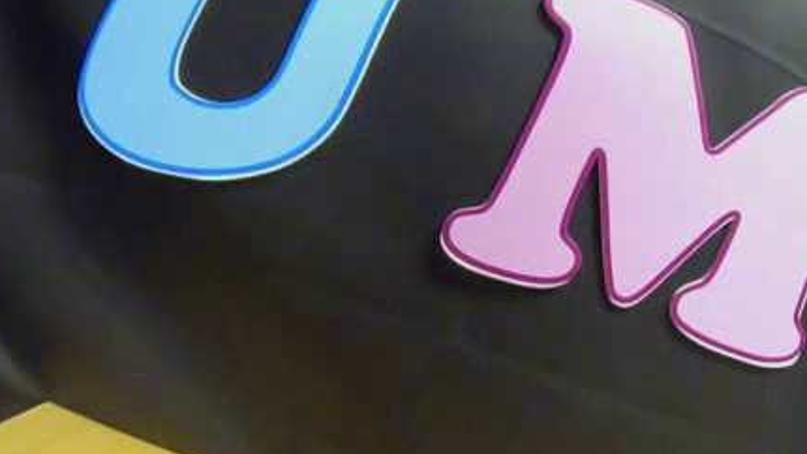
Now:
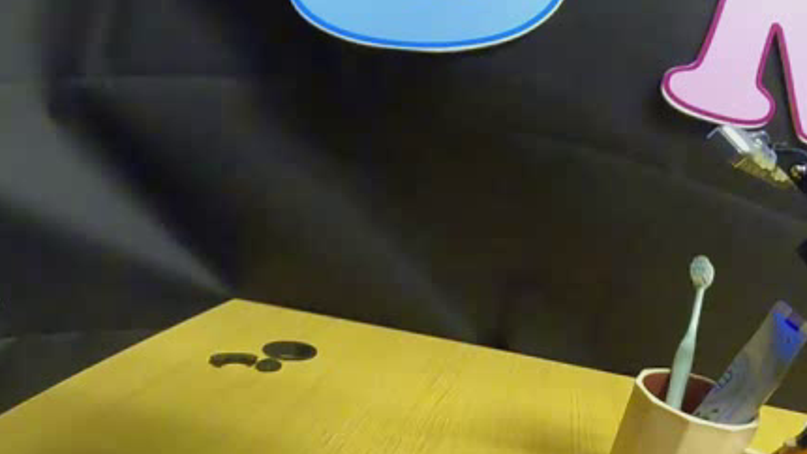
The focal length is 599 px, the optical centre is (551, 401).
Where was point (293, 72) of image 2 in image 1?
[88, 179]
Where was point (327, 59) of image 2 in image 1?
[117, 169]
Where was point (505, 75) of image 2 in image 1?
[275, 211]
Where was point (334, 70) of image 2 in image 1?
[124, 182]
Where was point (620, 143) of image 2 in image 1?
[393, 298]
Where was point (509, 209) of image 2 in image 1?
[279, 353]
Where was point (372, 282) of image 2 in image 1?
[157, 408]
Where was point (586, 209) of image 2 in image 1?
[357, 361]
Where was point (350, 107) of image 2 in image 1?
[132, 230]
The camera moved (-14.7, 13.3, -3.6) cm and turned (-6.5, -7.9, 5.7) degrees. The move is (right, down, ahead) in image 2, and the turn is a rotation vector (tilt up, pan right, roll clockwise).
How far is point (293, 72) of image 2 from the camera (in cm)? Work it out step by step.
Same point in image 1: (88, 179)
Lens distortion: too large to triangulate
Estimated depth: about 47.1 cm
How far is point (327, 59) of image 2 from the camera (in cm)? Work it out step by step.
Same point in image 1: (117, 169)
Lens distortion: too large to triangulate
Estimated depth: about 46.5 cm
